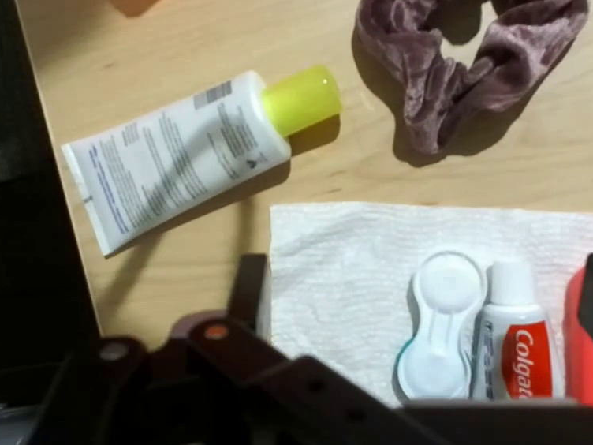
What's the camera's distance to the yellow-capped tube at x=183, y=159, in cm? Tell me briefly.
I'd estimate 24.0 centimetres.

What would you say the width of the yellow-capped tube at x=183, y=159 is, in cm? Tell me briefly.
Around 4.1 centimetres, I'd say.

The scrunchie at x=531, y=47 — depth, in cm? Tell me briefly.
Maybe 22.1 centimetres.

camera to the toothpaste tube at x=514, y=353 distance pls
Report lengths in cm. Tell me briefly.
About 23.2 centimetres from the camera.

